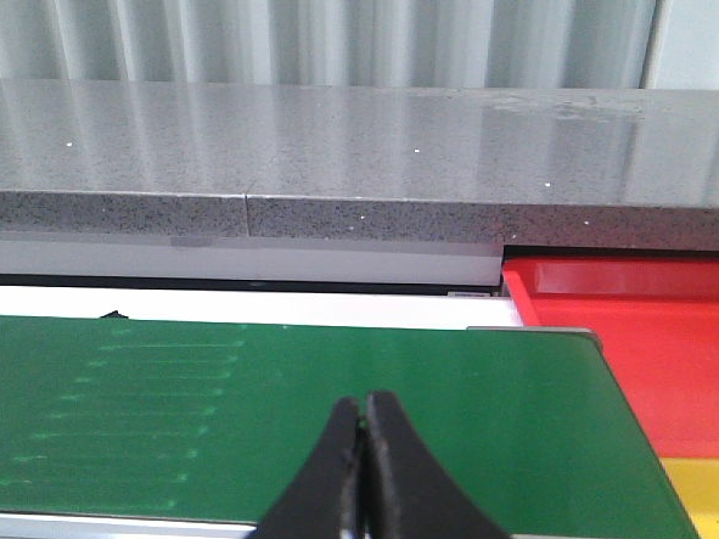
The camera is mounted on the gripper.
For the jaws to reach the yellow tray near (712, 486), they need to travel 7.2 in right, 5.7 in down and 6.5 in forward.
